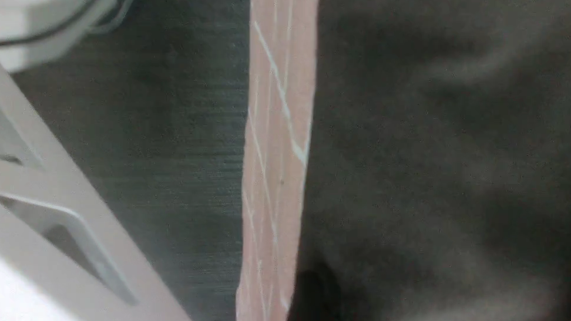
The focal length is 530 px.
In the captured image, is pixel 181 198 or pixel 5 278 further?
pixel 181 198

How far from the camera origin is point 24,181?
210 millimetres

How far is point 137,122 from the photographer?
34.72 inches

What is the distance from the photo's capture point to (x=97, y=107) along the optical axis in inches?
33.71

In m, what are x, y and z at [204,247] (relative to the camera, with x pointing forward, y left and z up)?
(1.036, 0.159, -0.172)

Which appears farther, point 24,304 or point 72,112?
point 72,112

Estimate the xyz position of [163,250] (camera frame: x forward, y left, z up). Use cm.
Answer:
(102.6, 23.7, -17.6)

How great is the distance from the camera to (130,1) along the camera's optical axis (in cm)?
78.5

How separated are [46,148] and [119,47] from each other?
620mm

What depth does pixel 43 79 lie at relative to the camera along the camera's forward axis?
819 mm

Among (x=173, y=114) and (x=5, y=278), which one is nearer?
(x=5, y=278)

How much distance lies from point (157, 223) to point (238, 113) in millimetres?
270

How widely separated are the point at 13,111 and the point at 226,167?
0.714 meters

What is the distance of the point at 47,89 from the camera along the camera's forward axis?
2.720ft

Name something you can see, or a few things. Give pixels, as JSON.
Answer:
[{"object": "shirt", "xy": [466, 132]}]

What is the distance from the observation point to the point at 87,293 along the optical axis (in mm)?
185

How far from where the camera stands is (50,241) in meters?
0.202

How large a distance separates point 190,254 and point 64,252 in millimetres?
856
